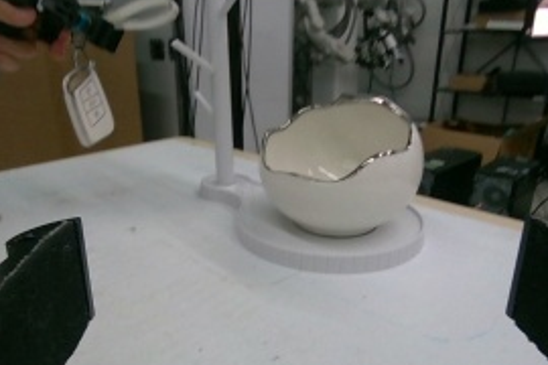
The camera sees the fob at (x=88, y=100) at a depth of 38.7 cm.
